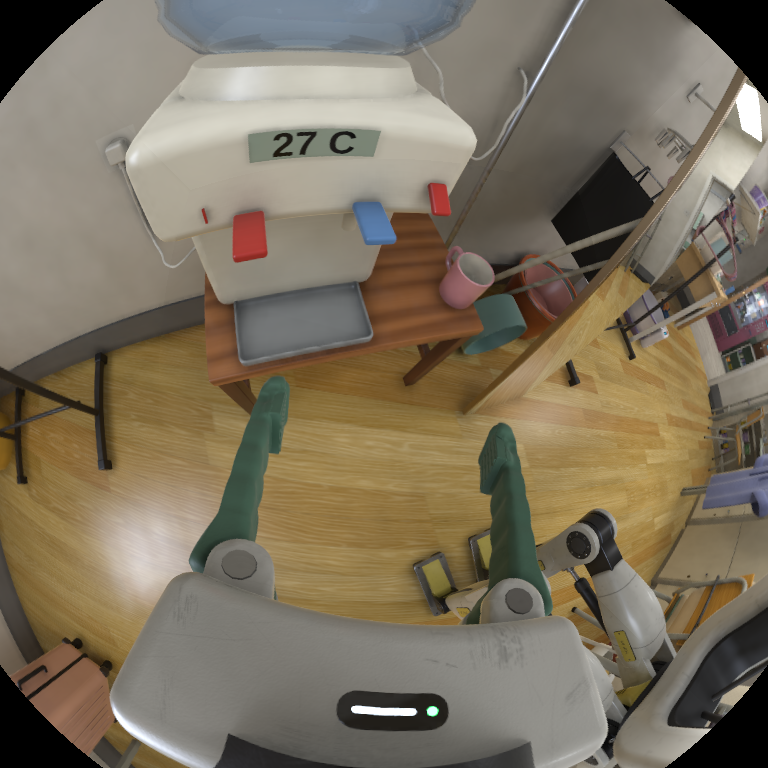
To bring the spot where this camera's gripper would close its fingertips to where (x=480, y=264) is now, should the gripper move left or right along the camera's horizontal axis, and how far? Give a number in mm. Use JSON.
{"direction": "right", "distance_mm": 184}

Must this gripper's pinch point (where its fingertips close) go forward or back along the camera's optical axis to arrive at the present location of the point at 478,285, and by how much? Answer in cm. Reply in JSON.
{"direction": "forward", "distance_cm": 28.9}

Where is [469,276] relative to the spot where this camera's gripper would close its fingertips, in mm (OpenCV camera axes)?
(172, -244, 366)

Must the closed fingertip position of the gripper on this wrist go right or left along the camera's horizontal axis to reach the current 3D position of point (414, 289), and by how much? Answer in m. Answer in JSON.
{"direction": "right", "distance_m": 0.056}

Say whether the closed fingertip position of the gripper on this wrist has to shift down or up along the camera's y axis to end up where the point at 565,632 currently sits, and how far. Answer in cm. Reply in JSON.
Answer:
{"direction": "down", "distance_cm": 3.4}

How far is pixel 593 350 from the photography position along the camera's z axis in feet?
4.18

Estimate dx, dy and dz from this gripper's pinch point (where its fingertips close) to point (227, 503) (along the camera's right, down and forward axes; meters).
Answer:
(-0.053, 0.014, -0.099)

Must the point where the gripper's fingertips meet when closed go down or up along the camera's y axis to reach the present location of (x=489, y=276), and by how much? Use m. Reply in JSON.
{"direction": "up", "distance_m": 0.228}

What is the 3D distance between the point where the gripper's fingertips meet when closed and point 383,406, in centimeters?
72.3

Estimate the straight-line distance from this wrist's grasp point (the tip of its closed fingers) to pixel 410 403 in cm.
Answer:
75.2

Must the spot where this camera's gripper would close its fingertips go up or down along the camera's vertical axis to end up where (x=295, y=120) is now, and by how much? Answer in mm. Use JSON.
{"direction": "up", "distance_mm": 194}

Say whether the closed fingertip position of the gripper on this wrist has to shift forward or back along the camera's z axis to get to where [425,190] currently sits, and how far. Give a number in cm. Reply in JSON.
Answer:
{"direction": "forward", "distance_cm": 3.9}

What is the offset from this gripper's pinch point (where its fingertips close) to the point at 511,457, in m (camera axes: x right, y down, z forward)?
(0.065, 0.015, -0.036)

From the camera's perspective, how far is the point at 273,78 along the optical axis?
10.4cm

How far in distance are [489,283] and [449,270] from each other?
8.0 cm

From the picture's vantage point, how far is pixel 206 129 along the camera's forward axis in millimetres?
104

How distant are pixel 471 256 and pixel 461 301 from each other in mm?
91

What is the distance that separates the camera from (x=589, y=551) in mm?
386

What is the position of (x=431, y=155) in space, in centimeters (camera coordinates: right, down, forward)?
(3.8, -18.2, 17.6)

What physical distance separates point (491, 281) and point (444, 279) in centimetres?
9.3
